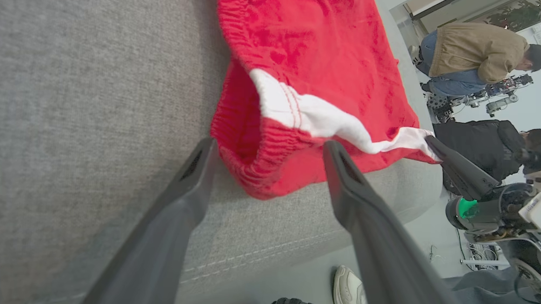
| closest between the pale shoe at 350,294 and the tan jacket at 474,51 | The pale shoe. |
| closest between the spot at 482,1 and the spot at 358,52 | The spot at 358,52. |
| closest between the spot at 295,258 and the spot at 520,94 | The spot at 295,258. |
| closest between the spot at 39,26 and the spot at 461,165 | The spot at 39,26. |
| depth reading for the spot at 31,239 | 75 millimetres. |
